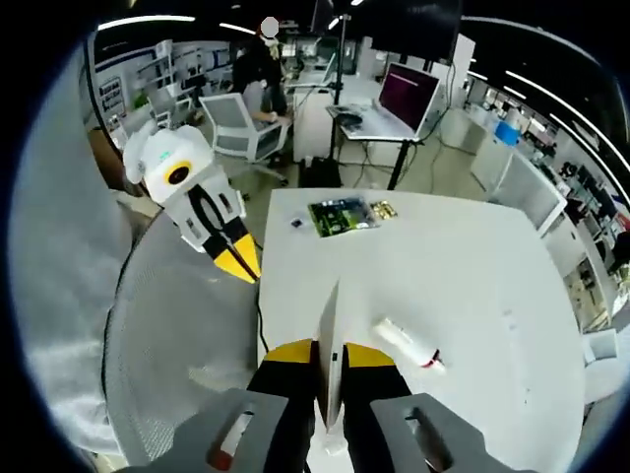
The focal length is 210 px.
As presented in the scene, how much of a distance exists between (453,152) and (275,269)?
11.843ft

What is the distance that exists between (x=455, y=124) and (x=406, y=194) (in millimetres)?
3293

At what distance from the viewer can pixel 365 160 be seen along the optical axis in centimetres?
202.5

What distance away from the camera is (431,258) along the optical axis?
0.459 metres

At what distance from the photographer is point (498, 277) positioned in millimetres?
445

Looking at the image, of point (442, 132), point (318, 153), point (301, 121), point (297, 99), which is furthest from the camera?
point (442, 132)

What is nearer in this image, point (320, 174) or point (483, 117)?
point (320, 174)

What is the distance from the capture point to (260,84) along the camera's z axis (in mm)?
1020

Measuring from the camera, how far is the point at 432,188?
6.377ft

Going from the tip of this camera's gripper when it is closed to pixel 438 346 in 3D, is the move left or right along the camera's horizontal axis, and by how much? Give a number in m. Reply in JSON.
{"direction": "right", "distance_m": 0.202}

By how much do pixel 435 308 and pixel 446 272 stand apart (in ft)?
0.351

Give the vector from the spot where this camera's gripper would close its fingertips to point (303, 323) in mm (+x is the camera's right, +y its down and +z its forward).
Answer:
(-54, 78, 216)

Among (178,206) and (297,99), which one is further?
(297,99)

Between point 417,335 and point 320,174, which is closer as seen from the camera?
point 417,335

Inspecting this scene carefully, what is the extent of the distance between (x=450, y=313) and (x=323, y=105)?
5.554 ft

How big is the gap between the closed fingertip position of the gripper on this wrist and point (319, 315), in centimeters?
23.9

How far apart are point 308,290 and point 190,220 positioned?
25.3 cm

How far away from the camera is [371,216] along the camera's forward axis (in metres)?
0.519

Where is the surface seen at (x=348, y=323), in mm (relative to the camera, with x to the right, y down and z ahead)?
(36, 136, 352)

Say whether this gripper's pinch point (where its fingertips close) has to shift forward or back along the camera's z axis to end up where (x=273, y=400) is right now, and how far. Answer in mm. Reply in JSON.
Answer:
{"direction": "back", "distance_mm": 75}

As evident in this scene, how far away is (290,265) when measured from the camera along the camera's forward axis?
1.354ft

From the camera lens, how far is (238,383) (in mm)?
273

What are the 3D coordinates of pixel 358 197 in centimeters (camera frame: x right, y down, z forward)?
(8.3, -13.5, 56.0)

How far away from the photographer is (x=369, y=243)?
1.530ft

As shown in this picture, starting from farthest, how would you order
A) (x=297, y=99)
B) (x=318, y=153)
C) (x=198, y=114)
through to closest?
(x=198, y=114) > (x=318, y=153) > (x=297, y=99)

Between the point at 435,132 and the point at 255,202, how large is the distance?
343.3cm

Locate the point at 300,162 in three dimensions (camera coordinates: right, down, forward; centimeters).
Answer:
(-26.6, -80.8, 186.6)
